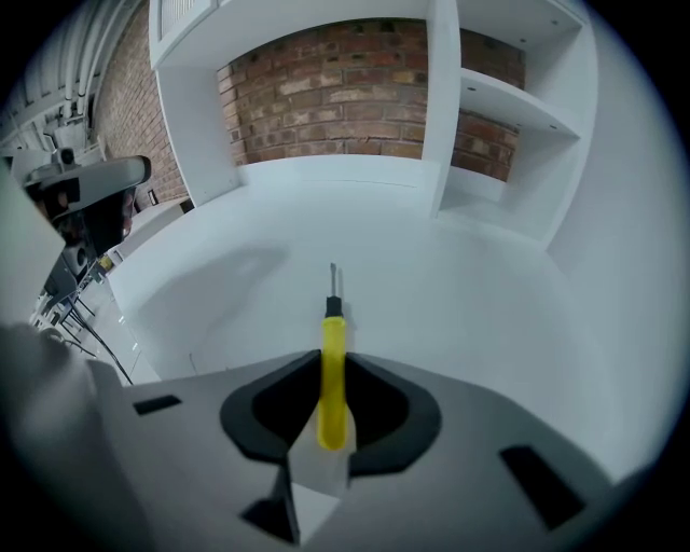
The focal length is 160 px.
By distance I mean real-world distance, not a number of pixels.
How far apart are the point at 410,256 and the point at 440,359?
128 millimetres

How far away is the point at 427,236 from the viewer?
0.227 m

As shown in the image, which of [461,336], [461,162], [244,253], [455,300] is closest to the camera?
[461,336]

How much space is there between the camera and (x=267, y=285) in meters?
0.170

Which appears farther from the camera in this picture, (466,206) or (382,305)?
(466,206)

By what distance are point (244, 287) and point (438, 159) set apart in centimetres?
36.4

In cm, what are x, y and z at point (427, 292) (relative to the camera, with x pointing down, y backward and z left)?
(1.7, -15.6, -9.1)

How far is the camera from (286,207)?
1.066 feet

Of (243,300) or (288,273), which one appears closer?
(243,300)

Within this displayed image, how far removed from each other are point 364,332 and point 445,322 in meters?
0.076

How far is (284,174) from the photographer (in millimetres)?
510

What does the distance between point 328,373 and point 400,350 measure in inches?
2.30

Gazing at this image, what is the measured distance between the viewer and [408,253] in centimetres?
20.0

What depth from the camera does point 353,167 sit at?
0.439 meters

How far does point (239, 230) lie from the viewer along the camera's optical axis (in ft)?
0.878

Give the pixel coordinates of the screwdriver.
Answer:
[334,336]

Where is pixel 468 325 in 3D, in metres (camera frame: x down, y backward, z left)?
(0.046, -0.127, -0.122)

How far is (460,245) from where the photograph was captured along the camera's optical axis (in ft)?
0.694
